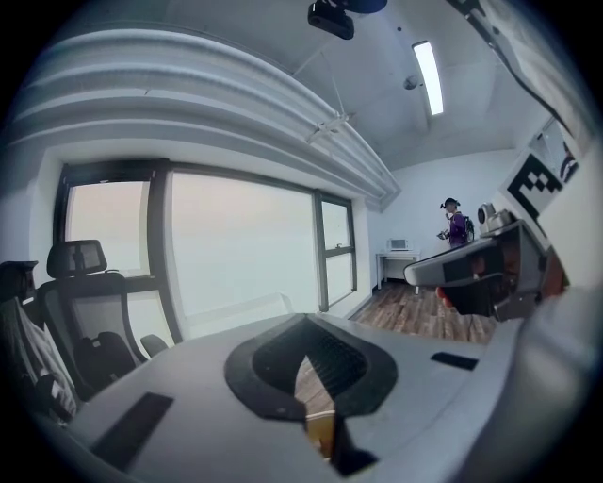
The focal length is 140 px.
Taking depth into account, the spot at pixel [315, 294] and the spot at pixel [270, 141] are 6.0ft apart.
Relative to the spot at pixel [209, 284], the spot at pixel [370, 321] is further back by 1.8ft.
In this photo, of the spot at pixel [270, 141] and the spot at pixel [315, 294], the one closer to the camera is the spot at pixel [270, 141].
From the viewpoint of this photo, the spot at pixel [404, 134] is 7.3ft away.
Looking through the camera, the spot at pixel [253, 297] is about 4.2ft away.
Judging by eye, the spot at pixel [334, 127] is 3.2ft from the camera.
